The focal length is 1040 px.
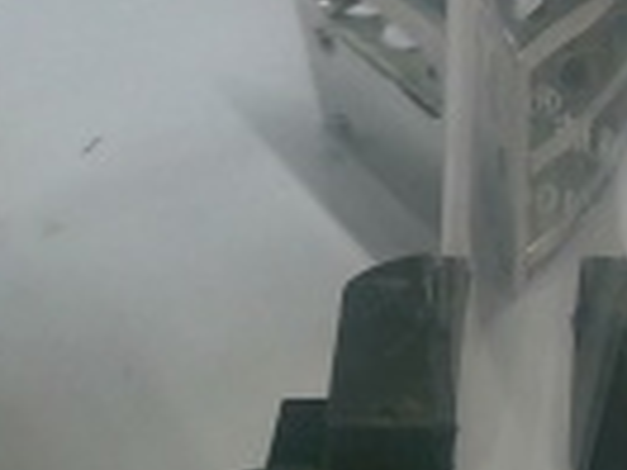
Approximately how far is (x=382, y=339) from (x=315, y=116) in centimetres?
26.1

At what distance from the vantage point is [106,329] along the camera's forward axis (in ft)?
0.939

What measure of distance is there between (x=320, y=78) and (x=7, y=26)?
0.529 feet

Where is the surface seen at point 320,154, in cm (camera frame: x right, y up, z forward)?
(0.3, 2.4, 32.7)

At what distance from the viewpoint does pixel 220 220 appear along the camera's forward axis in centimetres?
31.2

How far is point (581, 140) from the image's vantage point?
0.066 meters

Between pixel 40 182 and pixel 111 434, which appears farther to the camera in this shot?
pixel 40 182

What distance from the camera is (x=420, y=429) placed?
2.94 inches

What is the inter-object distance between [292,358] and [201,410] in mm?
26

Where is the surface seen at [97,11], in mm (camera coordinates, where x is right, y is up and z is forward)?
(-81, 85, 424)

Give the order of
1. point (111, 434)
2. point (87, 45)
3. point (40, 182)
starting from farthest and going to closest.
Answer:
point (87, 45) > point (40, 182) > point (111, 434)

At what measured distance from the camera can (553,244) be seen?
7.2 centimetres

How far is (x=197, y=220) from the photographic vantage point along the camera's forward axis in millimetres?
314

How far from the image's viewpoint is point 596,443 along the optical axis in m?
0.088

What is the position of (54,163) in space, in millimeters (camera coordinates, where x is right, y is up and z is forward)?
(-82, 22, 351)

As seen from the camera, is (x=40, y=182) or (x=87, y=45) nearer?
(x=40, y=182)

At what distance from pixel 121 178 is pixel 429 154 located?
0.374ft

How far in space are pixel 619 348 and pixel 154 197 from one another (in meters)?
0.254

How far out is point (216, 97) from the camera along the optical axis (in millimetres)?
362

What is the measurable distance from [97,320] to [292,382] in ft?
0.207

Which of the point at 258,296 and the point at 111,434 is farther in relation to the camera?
the point at 258,296

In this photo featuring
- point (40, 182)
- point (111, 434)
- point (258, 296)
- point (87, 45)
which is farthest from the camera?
point (87, 45)

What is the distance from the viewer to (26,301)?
30.1cm
